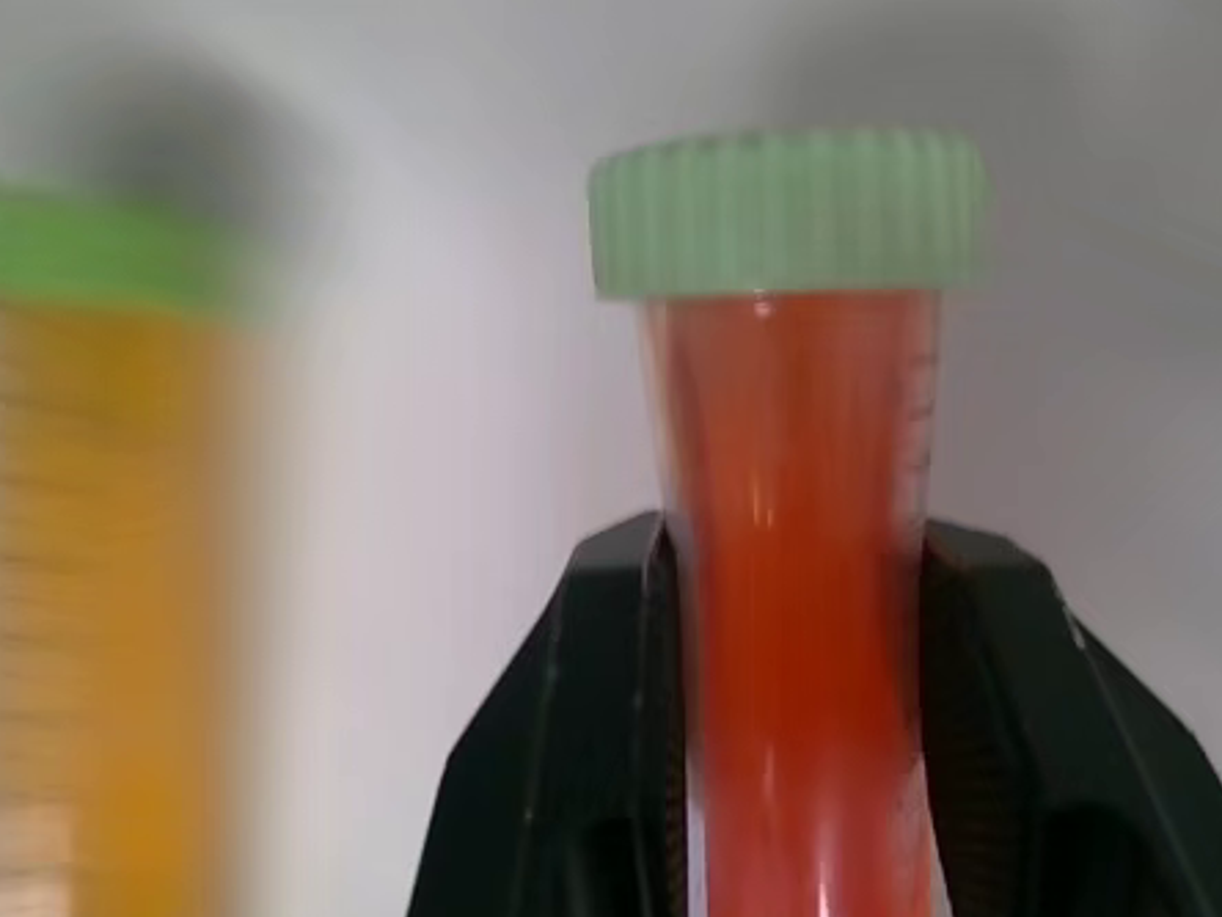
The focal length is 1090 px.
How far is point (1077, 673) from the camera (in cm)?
7.2
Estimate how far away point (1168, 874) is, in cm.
6.2
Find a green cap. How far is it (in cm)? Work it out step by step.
Pixel: (840, 207)
Edge pixels: (590, 219), (989, 205)
Size in pixels = sqrt((989 - 590)^2 + (219 - 205)^2) = 399 px
True size: about 3.1 cm
Depth = focal length * true size / size in pixels = 1090 * 3.1 / 399 = 8.5 cm
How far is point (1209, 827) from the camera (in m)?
0.064
